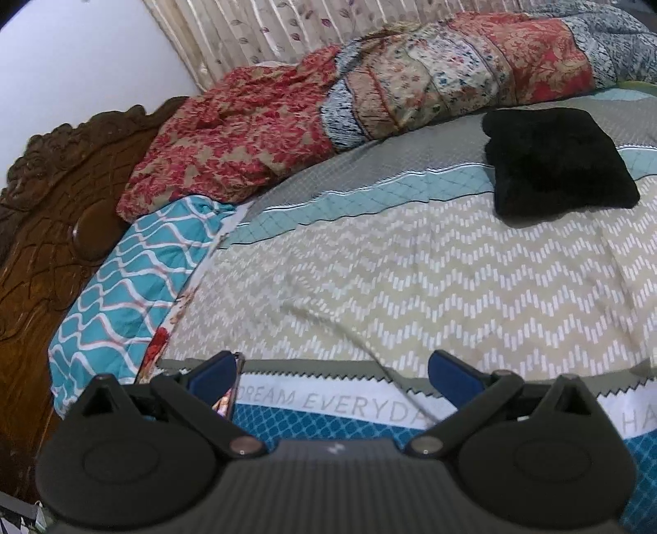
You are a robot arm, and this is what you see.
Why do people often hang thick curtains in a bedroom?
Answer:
They block out light and help keep the room private and warm.
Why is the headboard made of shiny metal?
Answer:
It isn't; it looks like carved brown wood.
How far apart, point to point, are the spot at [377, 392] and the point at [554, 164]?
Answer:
31.0 cm
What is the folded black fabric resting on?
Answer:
The patterned bed sheet
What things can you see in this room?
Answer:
A bed with a carved wooden headboard, a patterned sheet, a wavy-striped pillow, a floral blanket, a folded black cloth, a curtain and a dark gripper.
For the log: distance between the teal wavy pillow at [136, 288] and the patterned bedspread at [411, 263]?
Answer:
52.3 cm
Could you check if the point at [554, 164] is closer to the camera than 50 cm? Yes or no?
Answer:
yes
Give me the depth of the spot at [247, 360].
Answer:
36.0 cm
